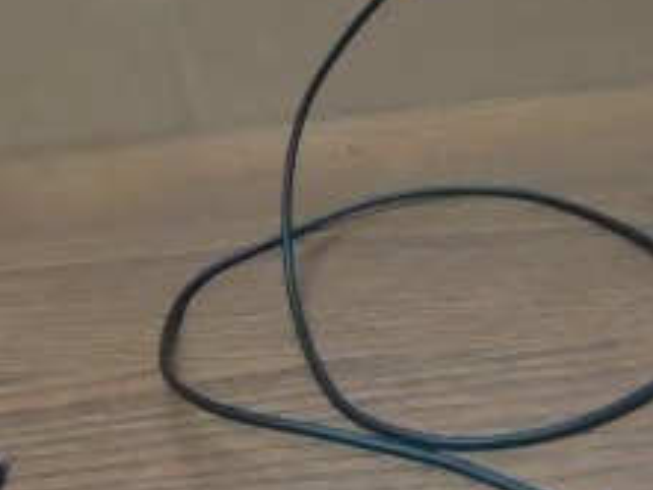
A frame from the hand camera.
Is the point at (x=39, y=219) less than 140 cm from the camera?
Yes.

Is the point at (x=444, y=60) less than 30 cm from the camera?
No.

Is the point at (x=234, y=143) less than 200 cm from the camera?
Yes.

